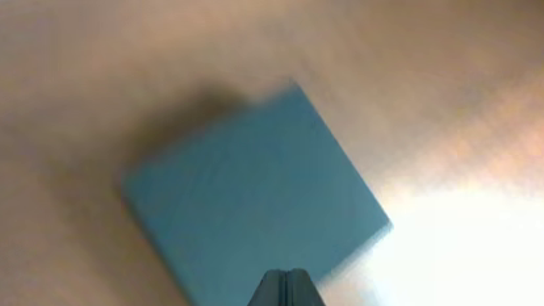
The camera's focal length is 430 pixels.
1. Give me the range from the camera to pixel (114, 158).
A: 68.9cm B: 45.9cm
B
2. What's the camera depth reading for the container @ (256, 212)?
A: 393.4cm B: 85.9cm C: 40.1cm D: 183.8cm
C
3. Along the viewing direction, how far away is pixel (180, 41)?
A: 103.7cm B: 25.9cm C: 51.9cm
C
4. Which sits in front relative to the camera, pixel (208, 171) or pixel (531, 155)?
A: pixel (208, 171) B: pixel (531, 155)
A
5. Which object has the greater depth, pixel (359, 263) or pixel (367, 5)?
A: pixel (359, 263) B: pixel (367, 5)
B
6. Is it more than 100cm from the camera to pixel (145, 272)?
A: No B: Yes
A
